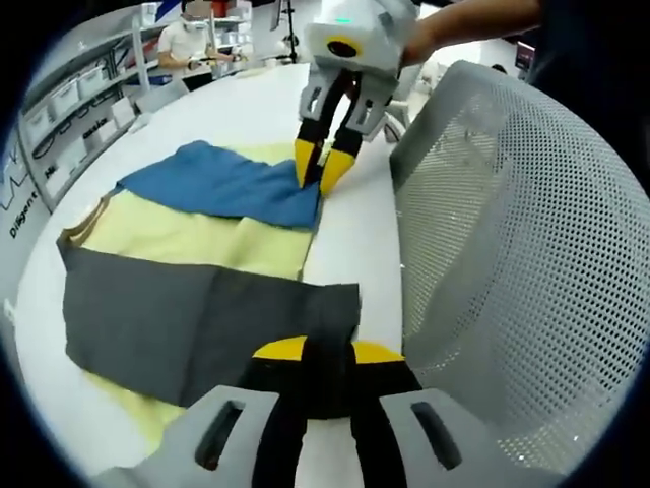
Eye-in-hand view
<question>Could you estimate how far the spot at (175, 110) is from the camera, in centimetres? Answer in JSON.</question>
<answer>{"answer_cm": 62.2}</answer>
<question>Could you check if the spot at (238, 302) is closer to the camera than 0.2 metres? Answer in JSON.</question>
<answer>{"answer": true}</answer>
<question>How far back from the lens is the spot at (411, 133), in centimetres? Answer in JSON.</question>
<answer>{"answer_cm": 22.9}</answer>
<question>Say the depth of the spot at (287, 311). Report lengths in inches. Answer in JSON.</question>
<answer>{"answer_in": 5.2}</answer>
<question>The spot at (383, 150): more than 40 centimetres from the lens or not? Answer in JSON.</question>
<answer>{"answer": false}</answer>
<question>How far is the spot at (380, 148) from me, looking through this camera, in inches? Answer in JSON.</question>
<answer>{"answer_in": 10.6}</answer>
